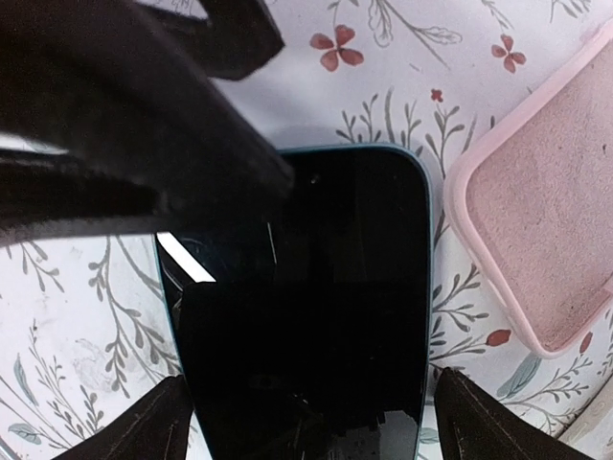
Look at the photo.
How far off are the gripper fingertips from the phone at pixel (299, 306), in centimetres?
3.2 cm

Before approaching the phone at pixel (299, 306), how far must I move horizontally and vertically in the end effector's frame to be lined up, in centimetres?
left by 0.4 cm, up by 3.1 cm

